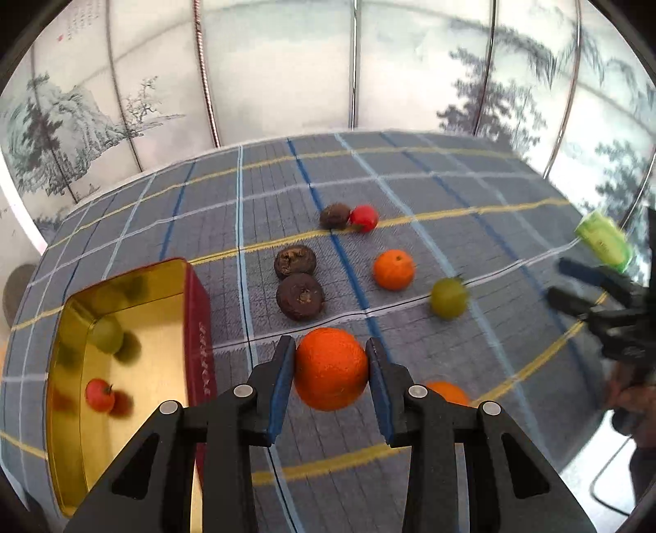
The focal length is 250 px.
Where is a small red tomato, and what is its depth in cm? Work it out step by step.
Position in the image: (363, 217)
Edges: (356, 207), (372, 229)
Span in the image = √((372 − 356)² + (229 − 207)²) = 27 px
Real span ≈ 3.0 cm
Distance from the camera = focal length × real span / span in the image = 250 × 3.0 / 27 = 27.8 cm
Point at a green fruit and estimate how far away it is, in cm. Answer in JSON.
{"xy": [449, 297], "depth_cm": 19.0}
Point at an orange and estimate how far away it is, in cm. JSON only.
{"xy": [331, 365], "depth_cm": 9.7}
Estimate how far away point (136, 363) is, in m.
0.174
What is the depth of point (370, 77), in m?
0.653
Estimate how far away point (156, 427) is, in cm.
5.0
